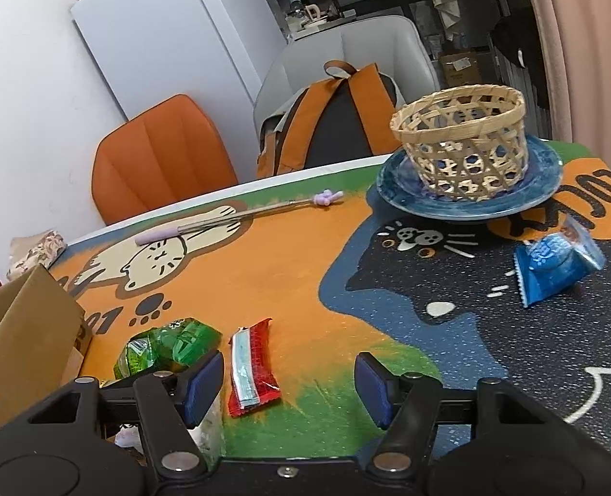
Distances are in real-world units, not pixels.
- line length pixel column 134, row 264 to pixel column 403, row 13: 3043 millimeters
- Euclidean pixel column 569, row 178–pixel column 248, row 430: 333 millimeters
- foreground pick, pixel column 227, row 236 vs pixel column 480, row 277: pixel column 480, row 277
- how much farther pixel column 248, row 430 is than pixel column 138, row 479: 145 millimeters
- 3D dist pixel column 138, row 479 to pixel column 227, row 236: 364 millimeters
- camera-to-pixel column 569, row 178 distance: 261 millimeters
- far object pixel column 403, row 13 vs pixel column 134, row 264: pixel column 403, row 13
